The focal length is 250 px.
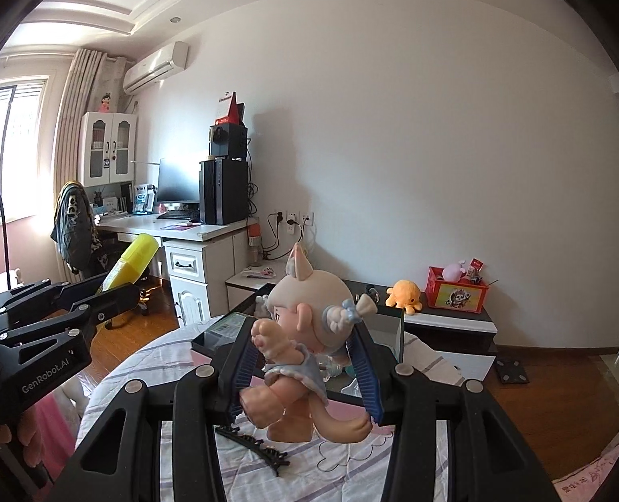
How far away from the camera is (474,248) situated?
3.969 ft

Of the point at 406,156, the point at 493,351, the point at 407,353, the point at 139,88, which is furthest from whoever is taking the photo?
the point at 139,88

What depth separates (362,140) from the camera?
127.7 centimetres

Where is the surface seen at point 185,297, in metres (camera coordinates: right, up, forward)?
(-0.685, -0.249, 1.225)

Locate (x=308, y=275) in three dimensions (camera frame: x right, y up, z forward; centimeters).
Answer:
(0.0, -1.0, 10.2)

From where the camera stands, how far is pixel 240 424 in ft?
0.75

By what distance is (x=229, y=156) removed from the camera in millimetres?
1259

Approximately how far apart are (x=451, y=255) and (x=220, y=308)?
4.422 feet

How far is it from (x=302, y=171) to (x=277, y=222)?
0.35m

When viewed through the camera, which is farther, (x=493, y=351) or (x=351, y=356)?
(x=493, y=351)

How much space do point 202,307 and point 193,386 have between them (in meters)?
1.28

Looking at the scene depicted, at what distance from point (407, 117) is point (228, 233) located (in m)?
1.20

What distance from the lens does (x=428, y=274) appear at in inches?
52.32

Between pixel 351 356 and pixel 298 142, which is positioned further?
pixel 298 142

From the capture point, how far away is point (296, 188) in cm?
145.2

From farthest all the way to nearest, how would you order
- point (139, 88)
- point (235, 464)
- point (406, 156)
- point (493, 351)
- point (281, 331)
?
point (139, 88) → point (406, 156) → point (493, 351) → point (235, 464) → point (281, 331)

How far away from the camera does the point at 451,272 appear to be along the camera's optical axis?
45.12 inches

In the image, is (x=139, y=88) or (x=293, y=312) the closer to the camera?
(x=293, y=312)

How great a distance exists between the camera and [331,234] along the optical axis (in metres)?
1.46

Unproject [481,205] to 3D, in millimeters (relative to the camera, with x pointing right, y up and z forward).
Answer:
(982, 272, 1147)

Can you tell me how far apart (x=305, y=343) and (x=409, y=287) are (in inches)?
45.23

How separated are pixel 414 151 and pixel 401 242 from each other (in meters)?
0.53

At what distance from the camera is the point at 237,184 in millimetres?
1352
